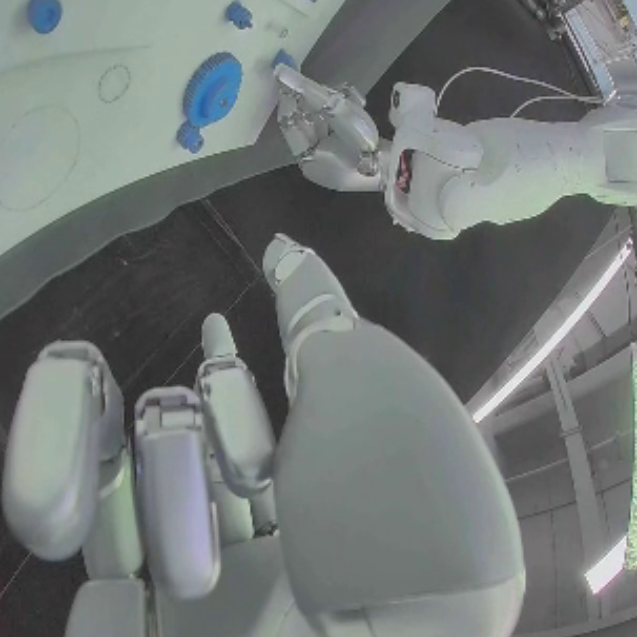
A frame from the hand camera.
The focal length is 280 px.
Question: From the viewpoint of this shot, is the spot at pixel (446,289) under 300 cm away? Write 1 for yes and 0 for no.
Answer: 1

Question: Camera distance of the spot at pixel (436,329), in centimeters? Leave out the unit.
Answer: 109.7

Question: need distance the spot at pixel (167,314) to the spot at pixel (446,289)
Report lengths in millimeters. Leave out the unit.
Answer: 981

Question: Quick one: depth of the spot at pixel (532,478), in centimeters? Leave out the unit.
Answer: 207.0

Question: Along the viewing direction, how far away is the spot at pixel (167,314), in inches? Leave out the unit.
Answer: 28.2

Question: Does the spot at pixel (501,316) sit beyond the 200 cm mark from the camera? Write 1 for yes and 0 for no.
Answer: 0

